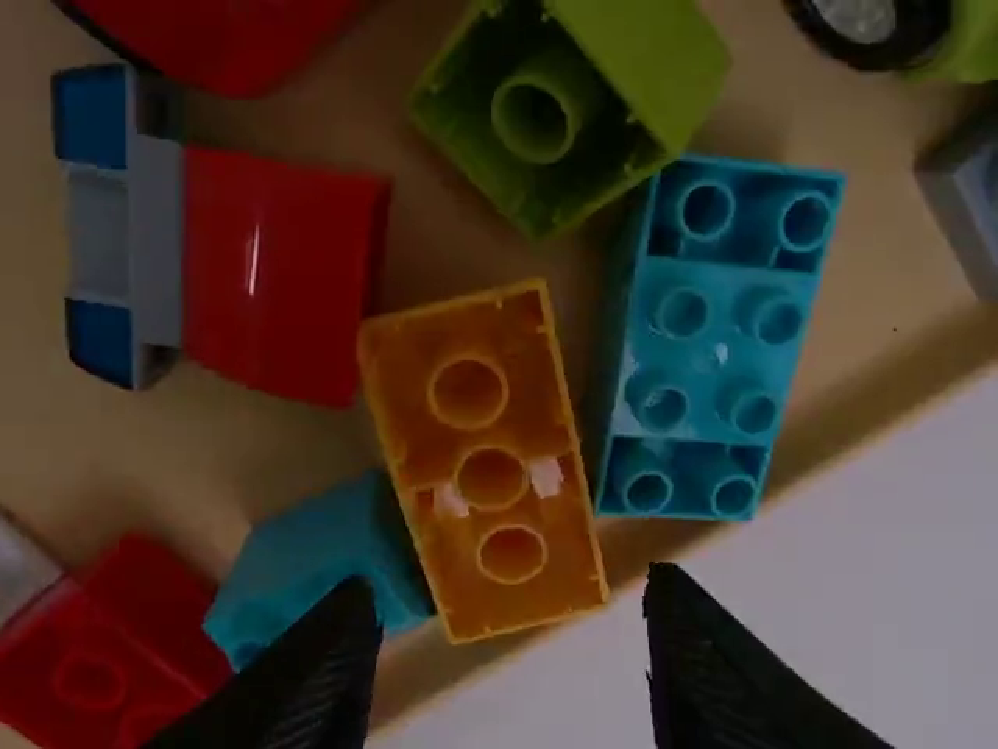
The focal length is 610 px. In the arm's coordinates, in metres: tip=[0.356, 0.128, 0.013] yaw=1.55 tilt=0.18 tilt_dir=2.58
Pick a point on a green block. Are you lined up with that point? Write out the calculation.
Green block: pixel (559, 102)
Spot straight below the gripper: (507, 552)
Gap right in the picture ≈ 0.008 m
Gap up in the picture ≈ 0.072 m
Picture right, in the arm's axes = (cos(yaw), sin(yaw)) = (cos(1.55), sin(1.55)) = (0.021, 1.000)
Picture up, in the arm's axes = (-sin(yaw), cos(yaw)) = (-1.000, 0.021)
Move = gap right * picture right + gap up * picture up = 0.008 * (0.021, 1.000) + 0.072 * (-1.000, 0.021) = (-0.072, 0.010) m
Goal = tip + move = (0.356, 0.128) + (-0.072, 0.010) = (0.284, 0.138) m
Length of the move = sqrt((-0.072)^2 + 0.010^2) = 0.073 m
Lined up (within 0.02 m)? 0.073 >= 0.02, so no
